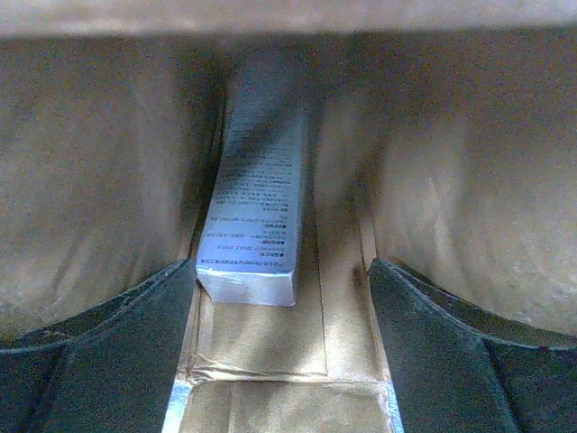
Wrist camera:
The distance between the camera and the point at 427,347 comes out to 3.6 in.
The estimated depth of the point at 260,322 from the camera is 7.0 in.
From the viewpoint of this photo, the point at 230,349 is 6.9 in away.
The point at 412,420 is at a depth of 4.1 in.
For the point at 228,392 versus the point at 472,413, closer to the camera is the point at 472,413.
